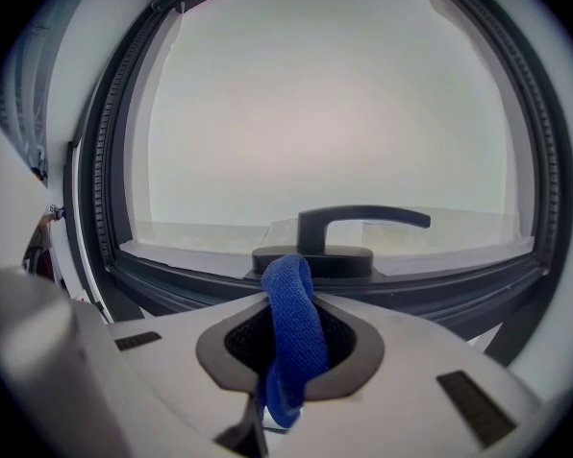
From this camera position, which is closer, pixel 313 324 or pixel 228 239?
pixel 313 324

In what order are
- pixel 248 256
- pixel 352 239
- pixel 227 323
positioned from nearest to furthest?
pixel 227 323
pixel 352 239
pixel 248 256

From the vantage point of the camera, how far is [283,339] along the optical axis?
7.3 centimetres

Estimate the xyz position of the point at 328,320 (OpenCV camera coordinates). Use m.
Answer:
(0.024, 0.054, 0.076)

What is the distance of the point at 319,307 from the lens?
8.3 centimetres

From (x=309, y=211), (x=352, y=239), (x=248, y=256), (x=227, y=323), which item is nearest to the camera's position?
(x=227, y=323)

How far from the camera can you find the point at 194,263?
0.540 feet

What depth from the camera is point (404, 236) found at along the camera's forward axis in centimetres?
13.7

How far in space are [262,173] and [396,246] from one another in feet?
0.578

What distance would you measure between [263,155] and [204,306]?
17.4 cm

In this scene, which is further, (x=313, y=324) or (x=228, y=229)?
(x=228, y=229)

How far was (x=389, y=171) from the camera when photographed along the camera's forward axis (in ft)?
0.414

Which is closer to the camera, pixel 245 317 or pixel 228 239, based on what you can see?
pixel 245 317

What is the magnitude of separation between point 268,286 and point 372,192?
13.5cm

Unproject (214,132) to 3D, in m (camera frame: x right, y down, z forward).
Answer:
(-0.097, -0.129, 0.161)

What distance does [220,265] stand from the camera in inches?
6.26

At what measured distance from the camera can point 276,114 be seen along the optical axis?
140 mm

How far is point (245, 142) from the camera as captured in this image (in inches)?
6.12

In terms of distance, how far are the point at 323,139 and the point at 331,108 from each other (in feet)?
0.130

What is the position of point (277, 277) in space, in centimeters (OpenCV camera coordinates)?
(-0.6, 3.0, 8.8)

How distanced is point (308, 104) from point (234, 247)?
19.8 centimetres

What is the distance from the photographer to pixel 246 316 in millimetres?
73

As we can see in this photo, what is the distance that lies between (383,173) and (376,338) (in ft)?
0.484
